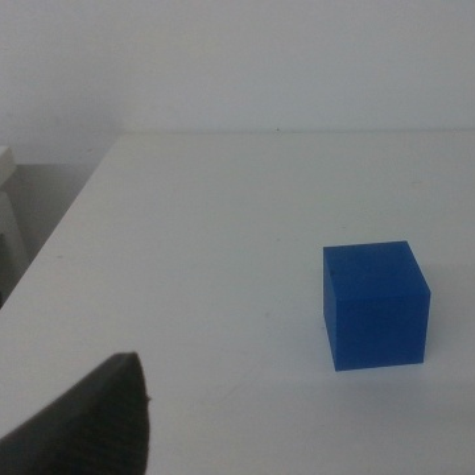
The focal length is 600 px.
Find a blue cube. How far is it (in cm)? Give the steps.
Location: (374, 304)
Endpoints: (372, 243), (381, 365)
Span in the image = sqrt((381 - 372)^2 + (365 - 243)^2) = 122 px
Real span ≈ 6.9 cm
Depth = focal length * real span / span in the image = 600 * 6.9 / 122 = 33.9 cm
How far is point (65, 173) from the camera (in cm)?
66.9
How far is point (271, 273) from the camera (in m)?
0.420
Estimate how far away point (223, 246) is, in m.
0.453
